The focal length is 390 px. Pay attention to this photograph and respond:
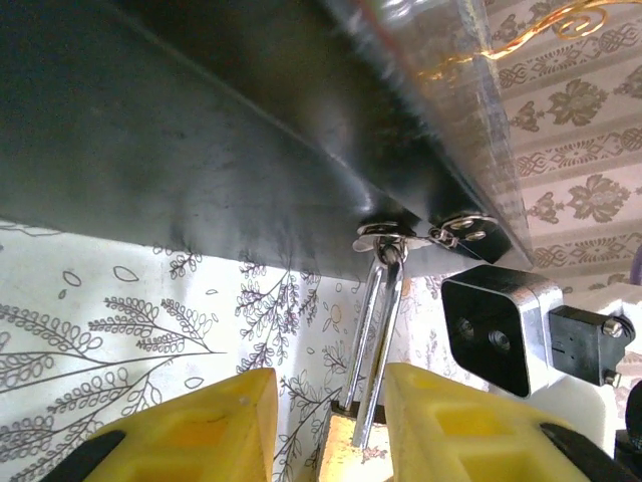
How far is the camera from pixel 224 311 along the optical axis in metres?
0.13

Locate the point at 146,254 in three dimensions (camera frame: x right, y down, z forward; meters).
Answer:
(-0.049, 0.004, 0.107)

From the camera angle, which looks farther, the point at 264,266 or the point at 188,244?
the point at 264,266

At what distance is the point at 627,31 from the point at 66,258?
70.7 cm

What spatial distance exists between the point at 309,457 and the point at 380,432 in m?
0.03

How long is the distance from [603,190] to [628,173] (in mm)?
35

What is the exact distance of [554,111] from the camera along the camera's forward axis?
57.2 centimetres

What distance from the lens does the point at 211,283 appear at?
0.12m

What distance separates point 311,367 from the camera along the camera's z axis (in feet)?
0.53

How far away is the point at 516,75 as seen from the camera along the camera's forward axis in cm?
59.7

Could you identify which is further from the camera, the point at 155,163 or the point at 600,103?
the point at 600,103

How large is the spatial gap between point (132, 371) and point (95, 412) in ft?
0.04

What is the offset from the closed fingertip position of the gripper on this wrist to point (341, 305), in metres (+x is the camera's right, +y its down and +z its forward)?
(0.007, -0.003, 0.100)

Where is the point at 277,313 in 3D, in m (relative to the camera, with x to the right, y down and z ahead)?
(-0.018, 0.028, 0.150)

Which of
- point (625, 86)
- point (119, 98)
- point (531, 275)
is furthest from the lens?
point (625, 86)

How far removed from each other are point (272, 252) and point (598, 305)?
0.12 meters

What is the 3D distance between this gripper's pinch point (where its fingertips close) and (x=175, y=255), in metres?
0.06

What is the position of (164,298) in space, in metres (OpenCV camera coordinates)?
(-0.045, 0.016, 0.109)

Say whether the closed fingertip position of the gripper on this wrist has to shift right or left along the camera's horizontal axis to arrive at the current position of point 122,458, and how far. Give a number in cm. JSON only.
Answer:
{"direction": "left", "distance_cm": 3.2}

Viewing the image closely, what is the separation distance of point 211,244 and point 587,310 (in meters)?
0.13

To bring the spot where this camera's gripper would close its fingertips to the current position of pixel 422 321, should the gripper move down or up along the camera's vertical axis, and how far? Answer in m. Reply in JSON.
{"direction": "down", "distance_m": 0.026}

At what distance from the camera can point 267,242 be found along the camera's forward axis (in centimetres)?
11.3

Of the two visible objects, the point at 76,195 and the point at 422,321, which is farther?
the point at 422,321

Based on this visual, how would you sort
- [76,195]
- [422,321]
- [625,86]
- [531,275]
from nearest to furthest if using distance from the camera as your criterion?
[76,195], [531,275], [422,321], [625,86]

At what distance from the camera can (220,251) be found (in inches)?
4.74

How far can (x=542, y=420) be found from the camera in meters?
0.07

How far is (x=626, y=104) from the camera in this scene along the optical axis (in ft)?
1.74
